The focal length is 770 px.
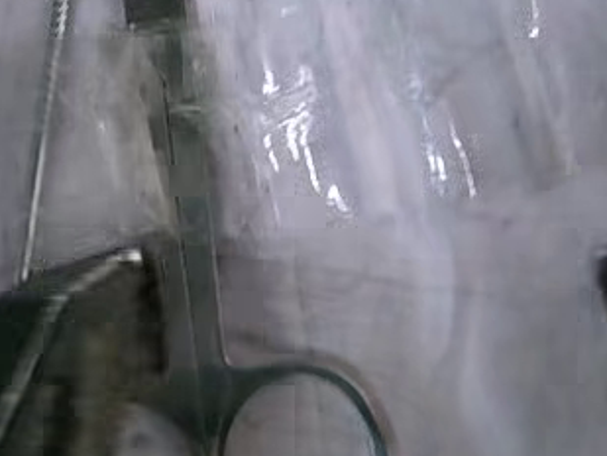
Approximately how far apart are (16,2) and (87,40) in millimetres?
12

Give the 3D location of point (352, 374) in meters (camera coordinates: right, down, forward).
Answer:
(0.006, 0.019, 0.102)

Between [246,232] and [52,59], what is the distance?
0.037 meters

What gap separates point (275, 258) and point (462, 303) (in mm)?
26

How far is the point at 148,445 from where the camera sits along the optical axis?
97mm

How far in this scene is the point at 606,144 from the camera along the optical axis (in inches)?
4.26

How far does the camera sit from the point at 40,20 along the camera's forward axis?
0.108 metres

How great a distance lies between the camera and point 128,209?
0.338ft

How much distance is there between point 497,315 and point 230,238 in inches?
1.48

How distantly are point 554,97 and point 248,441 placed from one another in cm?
6.3

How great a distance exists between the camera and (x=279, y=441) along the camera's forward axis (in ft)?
0.327

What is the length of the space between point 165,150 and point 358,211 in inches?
1.08

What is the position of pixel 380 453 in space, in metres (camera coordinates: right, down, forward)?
(0.010, 0.029, 0.101)

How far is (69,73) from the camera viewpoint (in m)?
0.107

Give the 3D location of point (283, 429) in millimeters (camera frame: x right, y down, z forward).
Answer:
(-3, 26, 100)

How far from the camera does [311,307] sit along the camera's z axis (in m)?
0.103

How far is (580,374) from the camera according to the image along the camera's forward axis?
0.341ft

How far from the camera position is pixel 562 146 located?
10.7 cm
